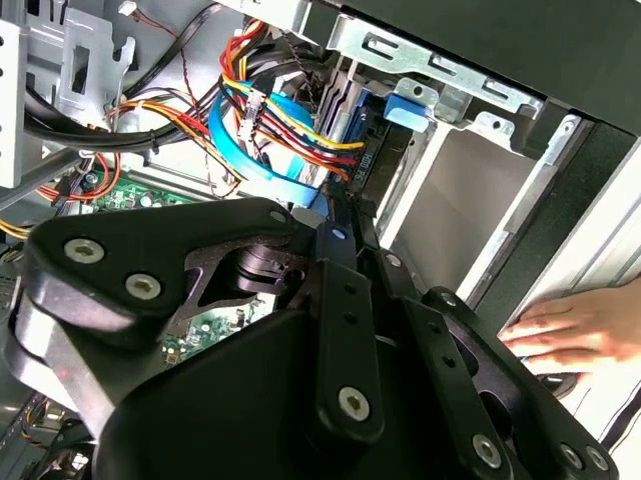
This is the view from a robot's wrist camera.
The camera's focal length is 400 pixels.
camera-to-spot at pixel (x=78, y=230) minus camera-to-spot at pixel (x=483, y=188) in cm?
-15.6 centimeters
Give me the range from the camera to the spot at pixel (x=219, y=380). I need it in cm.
6.7 centimeters
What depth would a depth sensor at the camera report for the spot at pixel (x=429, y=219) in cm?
29.5 centimeters
